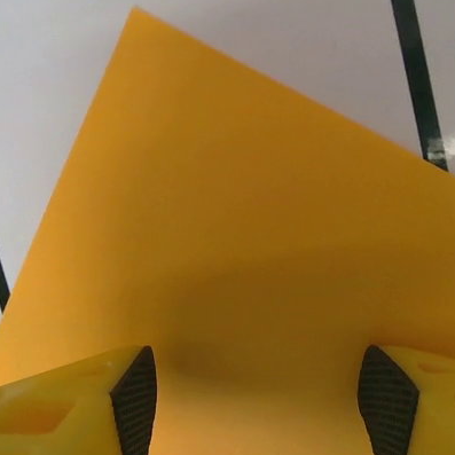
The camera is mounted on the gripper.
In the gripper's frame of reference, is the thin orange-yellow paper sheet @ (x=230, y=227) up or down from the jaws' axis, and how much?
0.026 metres up
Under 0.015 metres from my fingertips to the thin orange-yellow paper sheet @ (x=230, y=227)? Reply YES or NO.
NO
